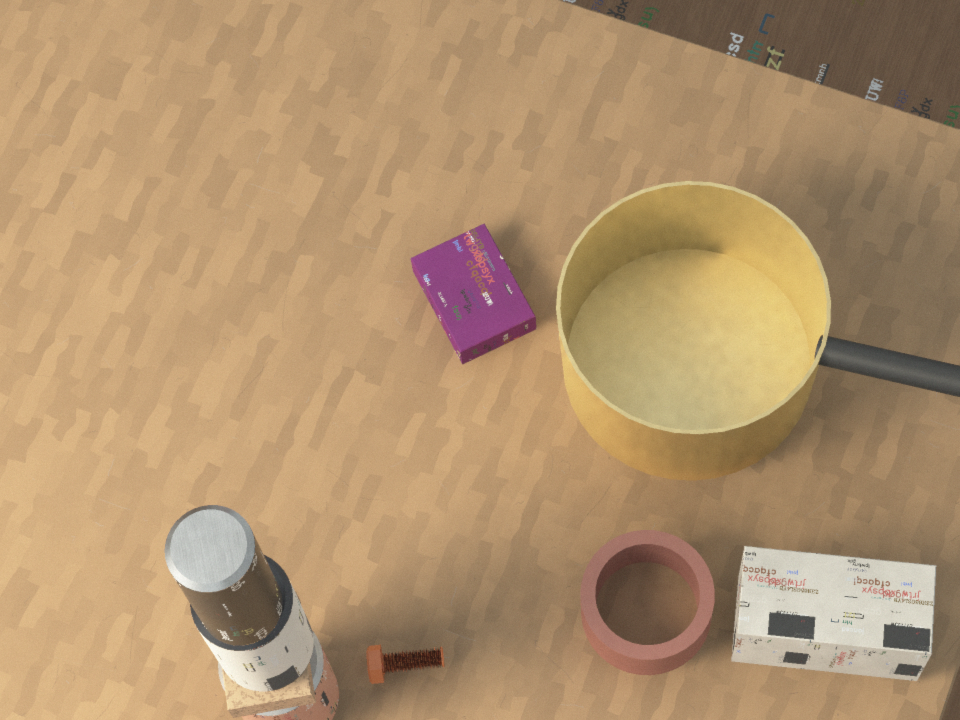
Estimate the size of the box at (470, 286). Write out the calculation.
Actual size ≈ 9.4 cm
Opposite edges: (446, 241), (501, 345)
Apparent size = √((501 - 446)² + (345 - 241)²) = 118 px
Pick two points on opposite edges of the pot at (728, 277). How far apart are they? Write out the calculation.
Actual size ≈ 20.4 cm
Opposite edges: (696, 181), (783, 439)
Apparent size = √((783 - 696)² + (439 - 181)²) = 272 px
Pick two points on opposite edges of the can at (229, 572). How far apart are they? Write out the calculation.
Actual size ≈ 5.1 cm
Opposite edges: (185, 595), (263, 556)
Apparent size = √((263 - 185)² + (595 - 556)²) = 87 px
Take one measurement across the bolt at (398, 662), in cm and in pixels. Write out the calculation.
Actual size ≈ 5.6 cm
Opposite edges: (367, 665), (443, 658)
Apparent size = √((443 - 367)² + (665 - 658)²) = 76 px
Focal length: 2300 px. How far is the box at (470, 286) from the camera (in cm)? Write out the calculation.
Depth = focal length × actual size / apparent size = 2300 × 9.4 / 118 = 183.2 cm
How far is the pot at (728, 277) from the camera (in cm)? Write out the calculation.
Depth = focal length × actual size / apparent size = 2300 × 20.4 / 272 = 172.5 cm
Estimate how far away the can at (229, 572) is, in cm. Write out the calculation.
Depth = focal length × actual size / apparent size = 2300 × 5.1 / 87 = 134.8 cm
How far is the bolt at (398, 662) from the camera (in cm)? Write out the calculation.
Depth = focal length × actual size / apparent size = 2300 × 5.6 / 76 = 169.5 cm
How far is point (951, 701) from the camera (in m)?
2.569
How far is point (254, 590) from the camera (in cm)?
137.3
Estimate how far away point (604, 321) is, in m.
1.799
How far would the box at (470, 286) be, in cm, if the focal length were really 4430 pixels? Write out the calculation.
Depth = focal length × actual size / apparent size = 4430 × 9.4 / 118 = 352.9 cm
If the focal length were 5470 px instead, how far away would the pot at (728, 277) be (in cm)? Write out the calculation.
Depth = focal length × actual size / apparent size = 5470 × 20.4 / 272 = 410.2 cm
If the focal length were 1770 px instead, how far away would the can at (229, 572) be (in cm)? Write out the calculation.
Depth = focal length × actual size / apparent size = 1770 × 5.1 / 87 = 103.8 cm
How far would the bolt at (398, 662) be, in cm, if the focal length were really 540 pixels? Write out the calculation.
Depth = focal length × actual size / apparent size = 540 × 5.6 / 76 = 39.8 cm
